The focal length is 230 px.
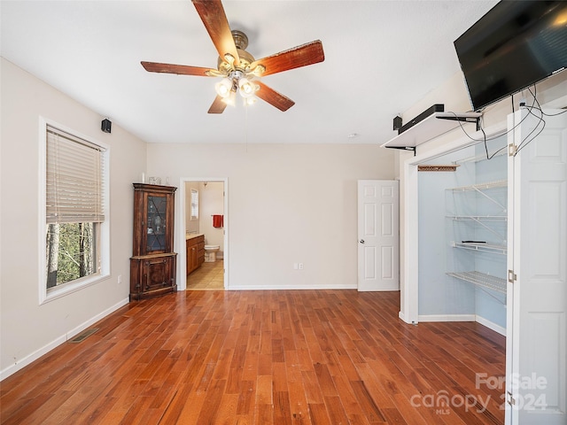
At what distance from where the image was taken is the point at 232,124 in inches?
134

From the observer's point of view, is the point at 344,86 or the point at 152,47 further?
the point at 344,86

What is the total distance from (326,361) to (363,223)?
2594 mm

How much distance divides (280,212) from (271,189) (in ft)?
1.57

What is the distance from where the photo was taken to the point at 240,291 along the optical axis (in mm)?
4191

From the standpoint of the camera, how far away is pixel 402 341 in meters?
2.56

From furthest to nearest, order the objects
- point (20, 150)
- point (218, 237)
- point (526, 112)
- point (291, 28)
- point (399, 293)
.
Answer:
point (218, 237) > point (399, 293) > point (20, 150) > point (291, 28) > point (526, 112)

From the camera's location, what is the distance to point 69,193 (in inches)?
105

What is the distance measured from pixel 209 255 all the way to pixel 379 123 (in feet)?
18.6

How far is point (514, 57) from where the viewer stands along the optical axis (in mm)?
1344

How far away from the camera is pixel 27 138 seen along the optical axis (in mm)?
2162

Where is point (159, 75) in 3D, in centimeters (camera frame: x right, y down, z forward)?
(-117, -129, 219)

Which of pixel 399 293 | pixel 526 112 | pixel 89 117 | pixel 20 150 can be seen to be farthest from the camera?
pixel 399 293

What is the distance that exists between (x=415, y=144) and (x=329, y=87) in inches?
51.5

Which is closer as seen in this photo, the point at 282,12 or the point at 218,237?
the point at 282,12

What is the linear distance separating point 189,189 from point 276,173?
10.6 feet

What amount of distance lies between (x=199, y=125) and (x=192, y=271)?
139 inches

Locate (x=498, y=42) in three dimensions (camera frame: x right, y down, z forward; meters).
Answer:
(1.26, -1.00, 1.36)

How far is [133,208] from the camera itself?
12.6 ft

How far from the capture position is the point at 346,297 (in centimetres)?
394

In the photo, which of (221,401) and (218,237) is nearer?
(221,401)

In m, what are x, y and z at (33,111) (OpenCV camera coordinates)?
(-2.40, -0.97, 2.22)

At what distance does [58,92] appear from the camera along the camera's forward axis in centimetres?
249
